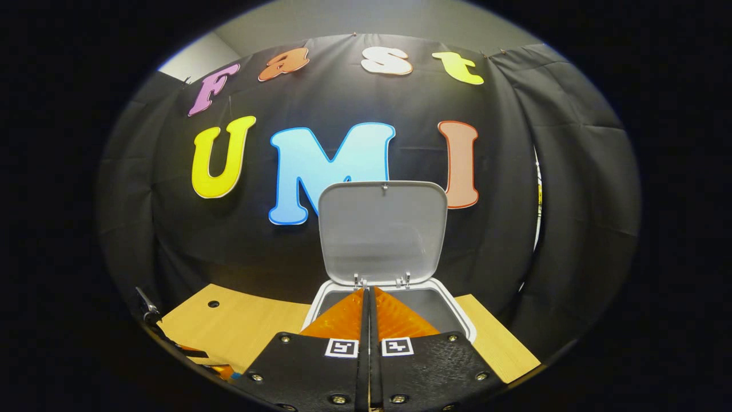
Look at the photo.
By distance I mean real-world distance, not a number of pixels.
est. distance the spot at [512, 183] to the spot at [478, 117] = 28 cm
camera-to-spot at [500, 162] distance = 47 cm
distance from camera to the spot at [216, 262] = 47 cm
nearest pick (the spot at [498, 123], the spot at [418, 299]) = the spot at [418, 299]
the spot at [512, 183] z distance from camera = 47 cm
